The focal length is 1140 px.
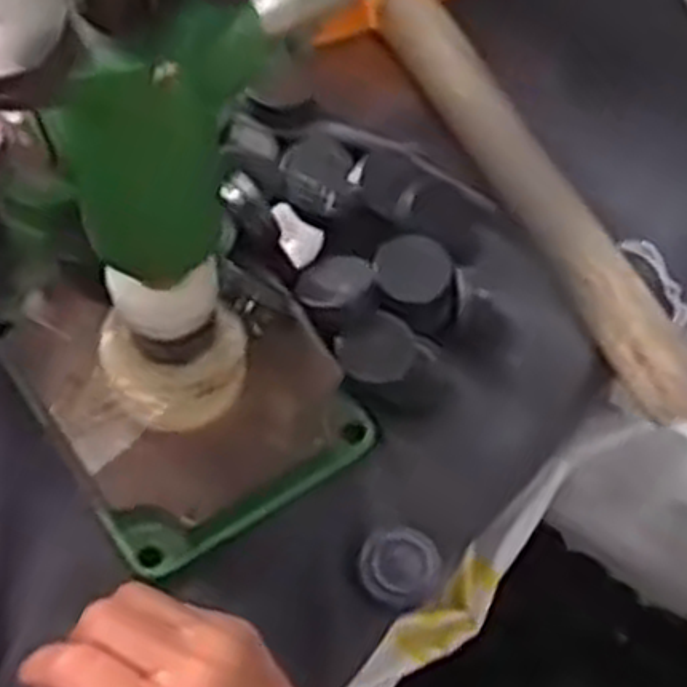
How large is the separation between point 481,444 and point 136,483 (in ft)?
0.49

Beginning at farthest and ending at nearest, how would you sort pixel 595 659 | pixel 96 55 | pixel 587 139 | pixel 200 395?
pixel 595 659, pixel 587 139, pixel 200 395, pixel 96 55

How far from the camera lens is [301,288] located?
1.614 ft

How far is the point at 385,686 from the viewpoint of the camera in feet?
1.94

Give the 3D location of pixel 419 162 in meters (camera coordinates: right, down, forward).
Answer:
(0.034, -0.082, 0.537)

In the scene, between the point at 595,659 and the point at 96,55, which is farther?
the point at 595,659

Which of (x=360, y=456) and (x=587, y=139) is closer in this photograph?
(x=360, y=456)

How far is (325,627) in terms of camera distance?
0.45 m

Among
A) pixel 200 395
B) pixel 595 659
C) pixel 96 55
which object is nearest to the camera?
pixel 96 55

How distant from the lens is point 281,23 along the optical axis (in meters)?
0.36

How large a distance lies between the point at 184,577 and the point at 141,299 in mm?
125

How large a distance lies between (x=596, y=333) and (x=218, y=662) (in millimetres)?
226

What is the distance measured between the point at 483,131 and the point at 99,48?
272 millimetres

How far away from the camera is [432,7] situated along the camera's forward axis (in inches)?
21.58

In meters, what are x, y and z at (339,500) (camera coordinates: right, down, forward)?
(-0.002, 0.066, 0.480)

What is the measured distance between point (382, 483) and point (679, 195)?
0.675 ft

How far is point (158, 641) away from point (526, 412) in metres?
0.20

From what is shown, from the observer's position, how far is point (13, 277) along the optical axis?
49.2cm

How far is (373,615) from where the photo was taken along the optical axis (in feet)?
1.51

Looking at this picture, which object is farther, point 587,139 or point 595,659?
point 595,659

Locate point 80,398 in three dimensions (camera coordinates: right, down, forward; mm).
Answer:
(-106, 22, 453)

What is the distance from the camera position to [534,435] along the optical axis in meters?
0.51

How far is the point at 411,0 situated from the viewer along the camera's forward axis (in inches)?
21.68
